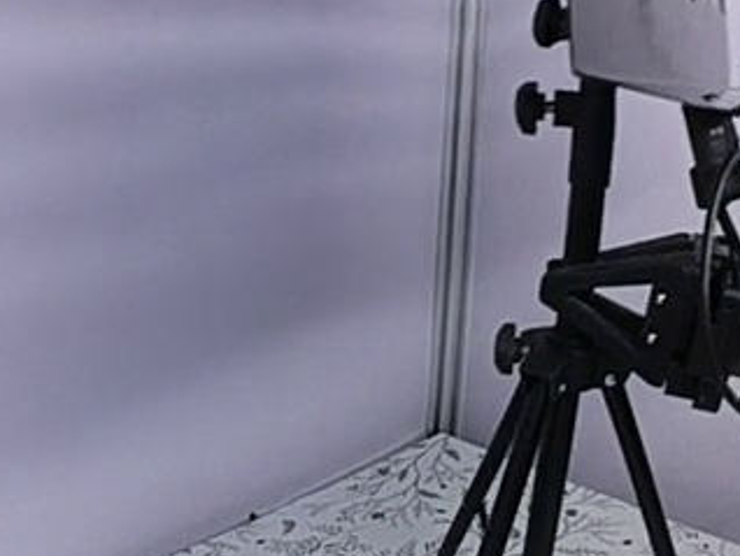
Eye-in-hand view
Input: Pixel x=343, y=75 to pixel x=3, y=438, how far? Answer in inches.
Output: approx 18.1 inches
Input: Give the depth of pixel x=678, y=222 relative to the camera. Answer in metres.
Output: Around 0.768 metres.
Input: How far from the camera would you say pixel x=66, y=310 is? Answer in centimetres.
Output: It's about 58.7 centimetres away.
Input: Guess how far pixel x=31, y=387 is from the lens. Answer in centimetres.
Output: It's 57.3 centimetres away.
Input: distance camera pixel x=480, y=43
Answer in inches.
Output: 34.8 inches or so.
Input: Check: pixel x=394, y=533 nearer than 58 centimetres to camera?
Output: Nope
